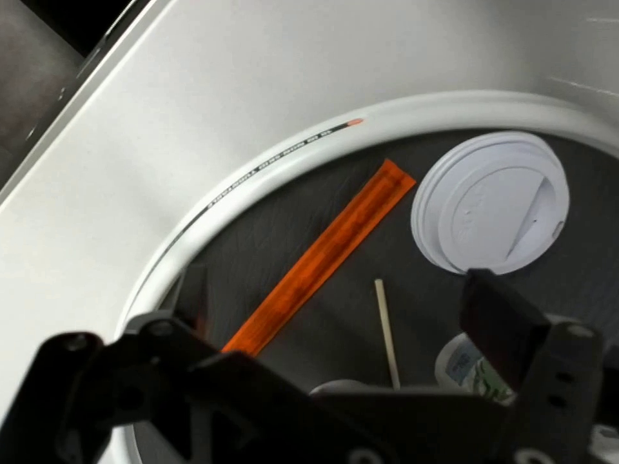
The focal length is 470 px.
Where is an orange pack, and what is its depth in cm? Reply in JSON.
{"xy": [322, 261], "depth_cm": 29.1}
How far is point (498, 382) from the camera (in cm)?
28.1
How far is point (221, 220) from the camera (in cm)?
27.0
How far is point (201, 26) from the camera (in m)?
0.247
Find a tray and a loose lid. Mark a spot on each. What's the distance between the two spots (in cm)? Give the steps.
Tray: at (267, 251), depth ≈ 28.8 cm
Loose lid: at (490, 199), depth ≈ 27.0 cm
Offset across the image ≈ 13.0 cm
Depth offset = 28.8 - 27.0 = 1.8 cm
Total distance = sqrt(offset across the image^2 + depth offset^2) = sqrt(13.0^2 + 1.8^2) = 13.1 cm
